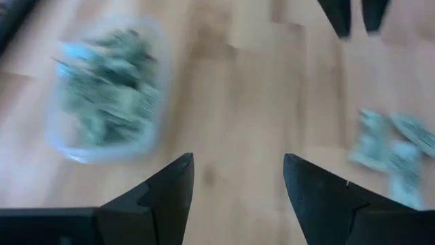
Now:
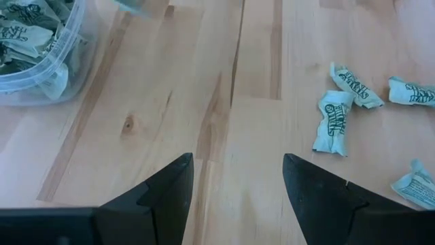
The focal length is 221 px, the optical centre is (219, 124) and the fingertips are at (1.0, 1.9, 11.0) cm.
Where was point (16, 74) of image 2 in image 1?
[123, 143]
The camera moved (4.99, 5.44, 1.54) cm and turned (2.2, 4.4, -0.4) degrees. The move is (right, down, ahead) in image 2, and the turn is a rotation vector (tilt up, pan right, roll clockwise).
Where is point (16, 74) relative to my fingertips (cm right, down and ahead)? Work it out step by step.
Match in image 1: (123, 143)
Lens distortion: small
With the camera's turn undone = (123, 143) rotated by (-2.2, -4.4, 0.4) degrees = (101, 152)
Shift in x = 101 - 16 = 85 px
Pixels from centre = 101 - 219 = -118 px
Depth = (focal length * move right - pixels from centre * move ahead) / shift = (221 * 4.99 - (-118) * 1.54) / 85 = (1102.79 - (-181.72)) / 85 = 1284.51 / 85 = 15.1 cm
Right of the camera: about -14.1 cm
Down from the camera: about -3.5 cm
From the fingertips = (right, down, depth) - fingertips = (-14.1, -3.5, 15.1) - (1.0, 1.9, 11.0) = (-15.1, -5.4, 4.1) cm
Is that point where the fingertips would close? no
